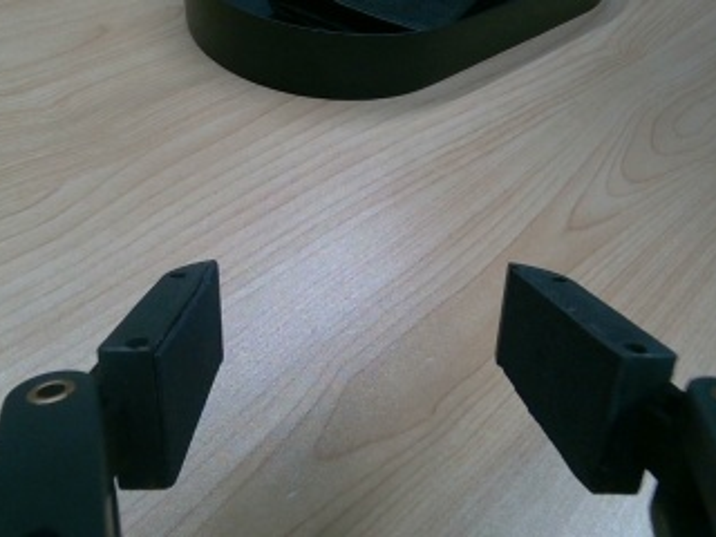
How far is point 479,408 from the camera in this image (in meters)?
0.140

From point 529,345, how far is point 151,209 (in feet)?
0.432

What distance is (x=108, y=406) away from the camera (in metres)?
0.066

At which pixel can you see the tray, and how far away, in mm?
(368,70), 211 mm

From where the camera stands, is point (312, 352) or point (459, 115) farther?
point (459, 115)

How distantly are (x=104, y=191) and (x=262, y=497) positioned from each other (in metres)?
0.119

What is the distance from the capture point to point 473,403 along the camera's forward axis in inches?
5.54

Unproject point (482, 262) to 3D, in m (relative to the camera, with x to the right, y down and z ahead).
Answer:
(0.043, -0.002, 0.173)

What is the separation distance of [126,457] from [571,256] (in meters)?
0.162

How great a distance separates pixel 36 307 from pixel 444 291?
0.126 m

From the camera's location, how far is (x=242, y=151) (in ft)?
0.624

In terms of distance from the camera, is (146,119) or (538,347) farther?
(146,119)

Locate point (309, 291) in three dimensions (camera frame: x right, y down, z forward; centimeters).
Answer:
(-1.6, 0.7, 15.5)

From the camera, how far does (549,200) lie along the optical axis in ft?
0.652

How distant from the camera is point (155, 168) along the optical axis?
17.7 centimetres

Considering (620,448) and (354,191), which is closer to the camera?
(620,448)

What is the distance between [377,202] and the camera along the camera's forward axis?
0.604ft

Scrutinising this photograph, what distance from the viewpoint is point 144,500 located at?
4.39 inches
